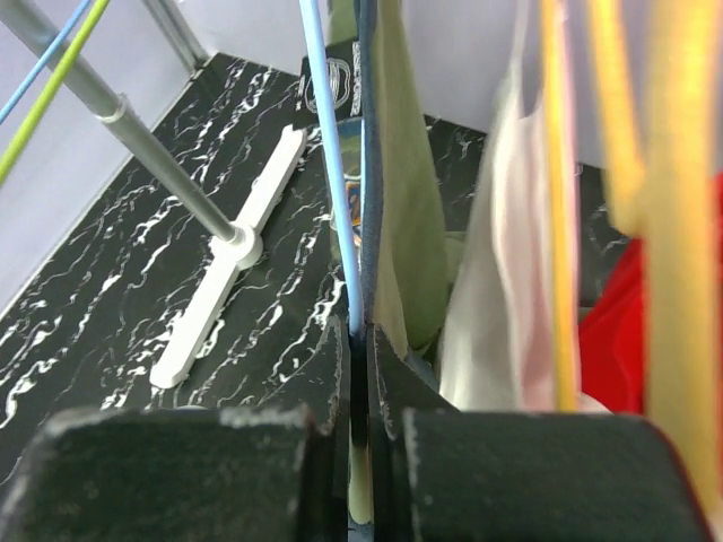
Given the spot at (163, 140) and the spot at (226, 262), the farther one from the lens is the spot at (163, 140).
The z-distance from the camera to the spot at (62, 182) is 64.5 centimetres.
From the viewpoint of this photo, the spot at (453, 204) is 54.9 centimetres away.
